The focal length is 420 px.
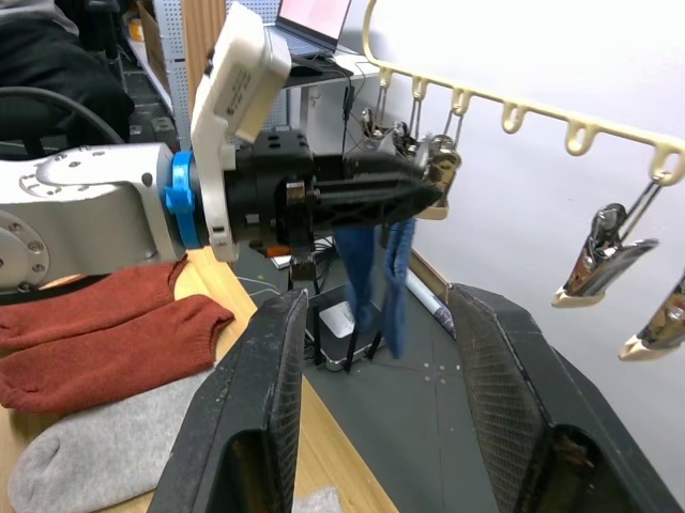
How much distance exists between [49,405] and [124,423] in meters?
0.06

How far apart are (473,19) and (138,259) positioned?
103.2cm

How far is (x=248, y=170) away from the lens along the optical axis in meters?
0.20

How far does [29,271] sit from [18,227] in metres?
0.02

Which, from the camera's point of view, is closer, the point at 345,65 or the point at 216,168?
the point at 216,168

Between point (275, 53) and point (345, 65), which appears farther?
point (345, 65)

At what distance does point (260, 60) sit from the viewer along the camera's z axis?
15.6 centimetres

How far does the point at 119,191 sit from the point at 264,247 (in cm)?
7.6

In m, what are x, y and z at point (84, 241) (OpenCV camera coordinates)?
(-0.120, -0.006, 0.190)

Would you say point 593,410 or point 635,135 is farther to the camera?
point 635,135

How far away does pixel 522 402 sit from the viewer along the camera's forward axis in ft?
0.21

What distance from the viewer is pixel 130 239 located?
19.9 cm

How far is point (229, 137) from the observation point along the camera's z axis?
183 millimetres

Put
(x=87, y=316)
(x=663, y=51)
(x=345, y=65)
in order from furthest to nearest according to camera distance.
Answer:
(x=345, y=65) → (x=663, y=51) → (x=87, y=316)

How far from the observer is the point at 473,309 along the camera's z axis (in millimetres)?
88

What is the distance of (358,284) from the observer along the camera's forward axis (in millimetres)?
282

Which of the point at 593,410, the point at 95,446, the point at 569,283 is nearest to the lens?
the point at 593,410

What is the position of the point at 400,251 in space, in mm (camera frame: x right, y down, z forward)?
(37, -2, 268)

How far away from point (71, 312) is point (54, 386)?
85mm

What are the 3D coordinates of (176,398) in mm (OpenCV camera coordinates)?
(-138, 118, 339)

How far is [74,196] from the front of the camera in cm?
17.9

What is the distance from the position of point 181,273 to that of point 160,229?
0.27 m

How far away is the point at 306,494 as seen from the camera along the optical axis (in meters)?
0.30
